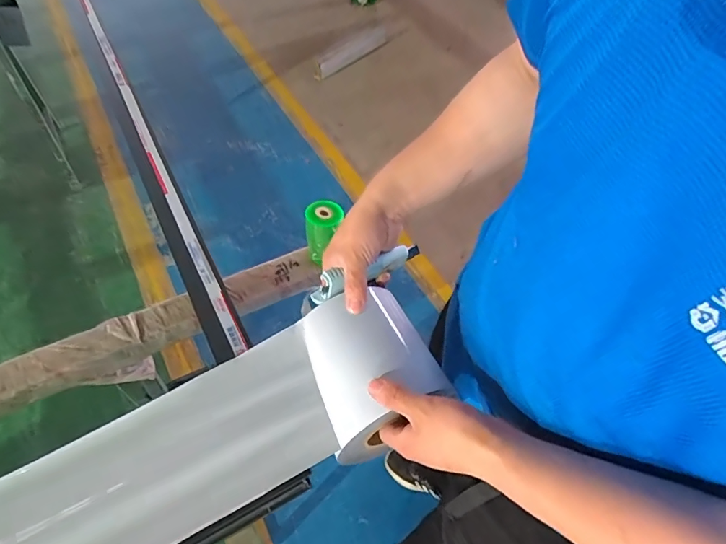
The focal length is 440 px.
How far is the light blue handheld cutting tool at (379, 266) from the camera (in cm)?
53.7
